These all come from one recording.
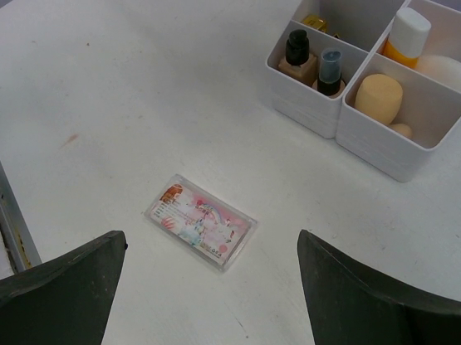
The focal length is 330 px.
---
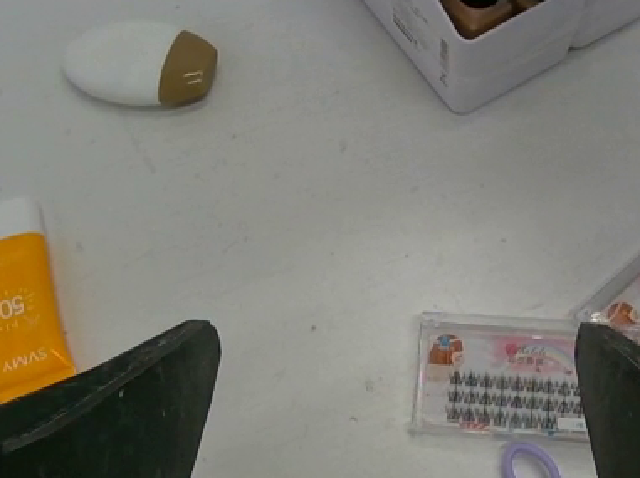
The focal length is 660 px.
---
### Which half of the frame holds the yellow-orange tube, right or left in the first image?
Right.

